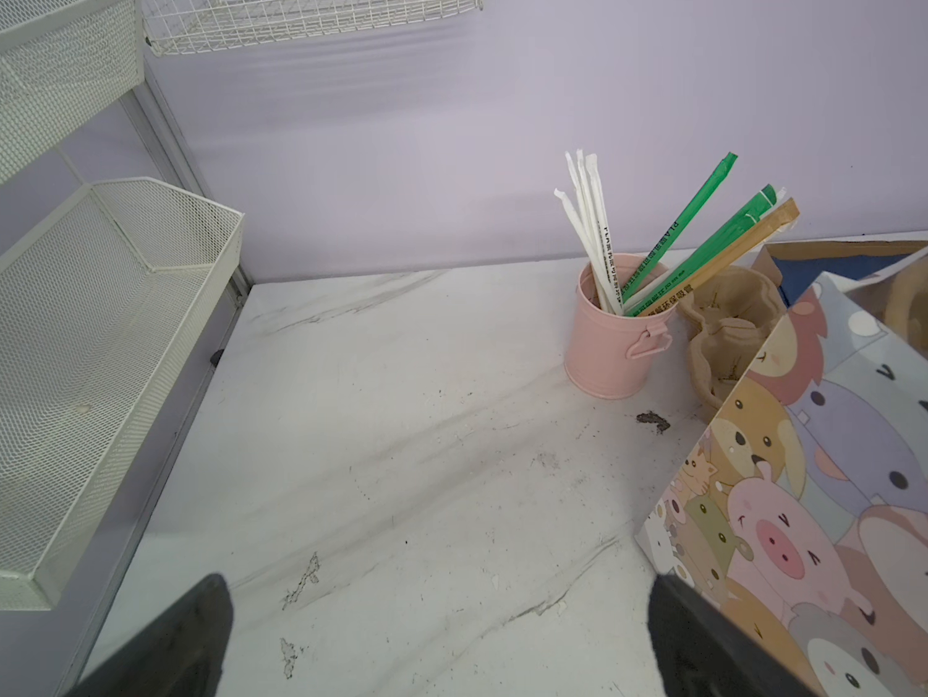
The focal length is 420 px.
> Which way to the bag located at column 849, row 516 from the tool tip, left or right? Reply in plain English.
Right!
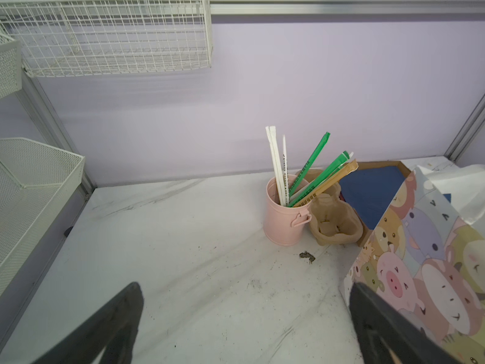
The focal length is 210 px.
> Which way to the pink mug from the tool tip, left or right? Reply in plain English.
Right!
